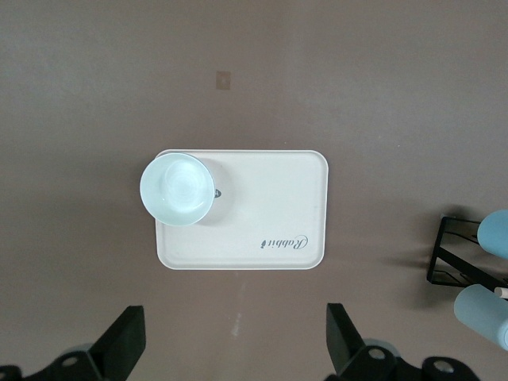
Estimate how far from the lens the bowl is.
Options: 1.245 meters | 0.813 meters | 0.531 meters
0.531 meters
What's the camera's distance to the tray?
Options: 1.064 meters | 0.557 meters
0.557 meters
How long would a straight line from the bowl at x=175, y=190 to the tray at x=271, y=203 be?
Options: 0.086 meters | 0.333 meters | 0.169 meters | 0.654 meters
0.169 meters
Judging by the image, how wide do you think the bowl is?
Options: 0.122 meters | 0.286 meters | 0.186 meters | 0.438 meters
0.122 meters
